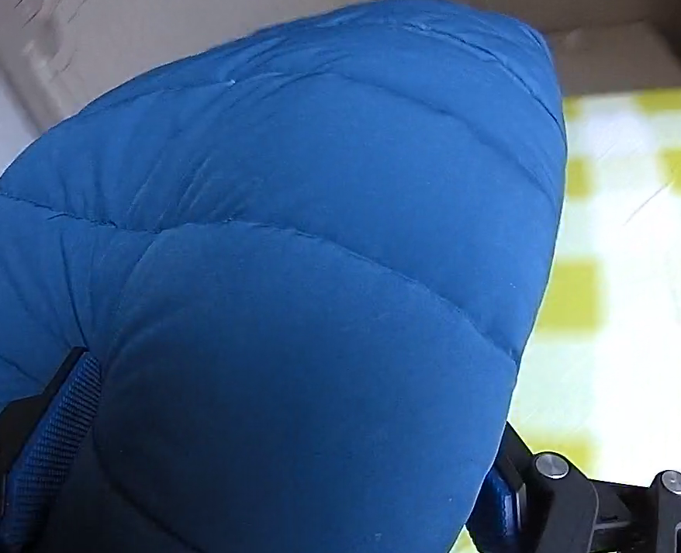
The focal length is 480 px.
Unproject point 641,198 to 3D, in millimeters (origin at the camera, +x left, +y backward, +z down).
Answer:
(-212, -281, -47)

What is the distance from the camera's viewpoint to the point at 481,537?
0.08 metres

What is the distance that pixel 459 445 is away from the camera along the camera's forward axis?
0.07m

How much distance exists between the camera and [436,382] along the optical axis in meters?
0.07

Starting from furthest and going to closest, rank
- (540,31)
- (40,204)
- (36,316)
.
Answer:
(540,31)
(40,204)
(36,316)

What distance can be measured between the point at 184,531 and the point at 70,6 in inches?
71.81

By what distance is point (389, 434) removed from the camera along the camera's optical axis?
0.07 metres

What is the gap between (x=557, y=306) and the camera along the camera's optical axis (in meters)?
0.25

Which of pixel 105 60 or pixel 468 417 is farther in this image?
pixel 105 60

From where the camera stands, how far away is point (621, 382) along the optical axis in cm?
20.1

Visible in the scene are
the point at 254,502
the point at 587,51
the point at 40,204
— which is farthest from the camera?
the point at 587,51

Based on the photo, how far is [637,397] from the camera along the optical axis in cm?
19.1

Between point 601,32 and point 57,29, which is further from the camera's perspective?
point 57,29

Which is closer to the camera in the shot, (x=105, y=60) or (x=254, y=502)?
(x=254, y=502)

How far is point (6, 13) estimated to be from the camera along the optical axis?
1.45 metres

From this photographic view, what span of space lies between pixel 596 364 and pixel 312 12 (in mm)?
1140

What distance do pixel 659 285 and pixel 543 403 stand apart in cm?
10.3

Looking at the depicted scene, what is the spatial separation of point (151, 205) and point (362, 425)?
0.07m

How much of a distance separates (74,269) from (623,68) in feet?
3.04

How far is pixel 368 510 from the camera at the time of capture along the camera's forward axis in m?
0.06

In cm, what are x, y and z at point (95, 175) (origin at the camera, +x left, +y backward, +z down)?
(6.9, -12.1, -2.8)

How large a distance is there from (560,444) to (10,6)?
2247 mm

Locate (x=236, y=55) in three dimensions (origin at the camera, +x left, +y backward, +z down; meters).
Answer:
(0.031, -0.140, -0.071)
